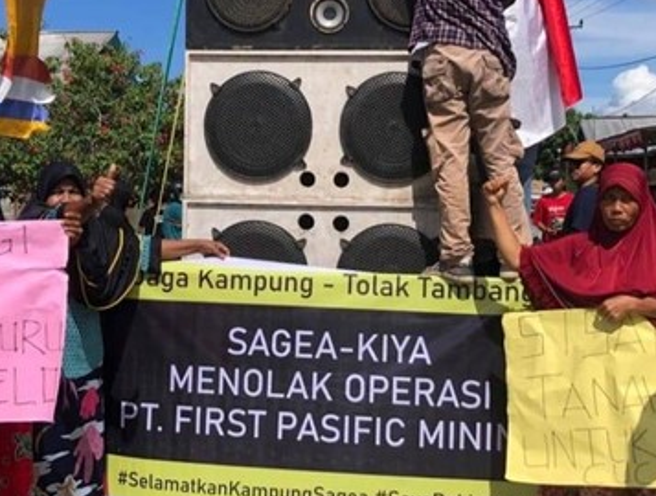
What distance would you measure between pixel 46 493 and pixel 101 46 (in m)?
17.5

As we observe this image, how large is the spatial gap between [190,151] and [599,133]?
991 inches

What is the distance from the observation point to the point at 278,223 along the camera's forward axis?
4.35 m

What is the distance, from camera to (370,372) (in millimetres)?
3660

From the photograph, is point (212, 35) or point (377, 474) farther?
point (212, 35)

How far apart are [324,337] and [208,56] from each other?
1.58m

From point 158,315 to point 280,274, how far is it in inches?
21.4

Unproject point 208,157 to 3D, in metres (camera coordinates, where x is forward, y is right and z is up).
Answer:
(4.39, -0.59, 0.45)

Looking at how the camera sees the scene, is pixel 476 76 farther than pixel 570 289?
Yes

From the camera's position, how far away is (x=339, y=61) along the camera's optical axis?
169 inches

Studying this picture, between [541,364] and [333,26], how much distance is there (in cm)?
193

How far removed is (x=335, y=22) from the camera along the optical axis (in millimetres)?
4283

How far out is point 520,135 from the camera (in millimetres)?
4616

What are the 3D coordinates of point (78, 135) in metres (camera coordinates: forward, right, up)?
(16.90, -4.79, 2.17)

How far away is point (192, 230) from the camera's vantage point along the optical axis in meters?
4.43

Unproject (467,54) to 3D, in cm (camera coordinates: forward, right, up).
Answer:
(388, 61, 85)

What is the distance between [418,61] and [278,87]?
0.68 m

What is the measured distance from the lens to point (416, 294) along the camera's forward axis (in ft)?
12.0

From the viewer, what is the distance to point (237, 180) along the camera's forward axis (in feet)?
14.4

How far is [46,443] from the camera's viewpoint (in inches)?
131
